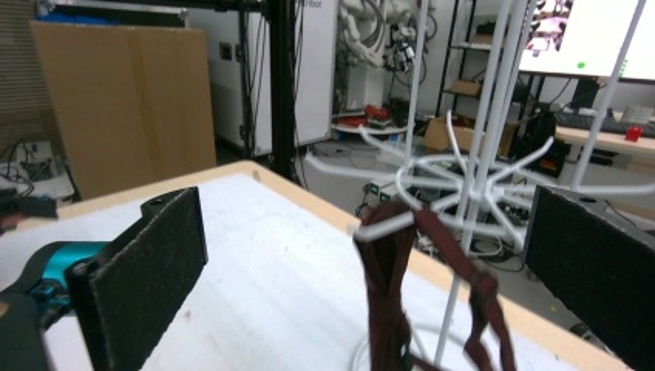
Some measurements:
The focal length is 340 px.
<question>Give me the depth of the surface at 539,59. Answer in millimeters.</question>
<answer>The surface at 539,59 has a depth from the camera of 1388 millimeters.</answer>
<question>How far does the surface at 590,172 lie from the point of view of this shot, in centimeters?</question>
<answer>The z-distance from the camera to the surface at 590,172 is 148.3 centimeters.</answer>
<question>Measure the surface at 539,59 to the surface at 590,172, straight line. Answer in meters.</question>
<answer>From the surface at 539,59 to the surface at 590,172 it is 0.557 meters.</answer>
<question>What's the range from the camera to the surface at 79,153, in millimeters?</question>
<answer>Seen from the camera, the surface at 79,153 lies at a depth of 1641 millimeters.</answer>
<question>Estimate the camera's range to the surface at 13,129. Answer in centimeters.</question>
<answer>From where the picture was taken, the surface at 13,129 is about 204.3 centimeters away.</answer>
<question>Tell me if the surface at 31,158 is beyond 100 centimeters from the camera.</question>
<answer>Yes</answer>
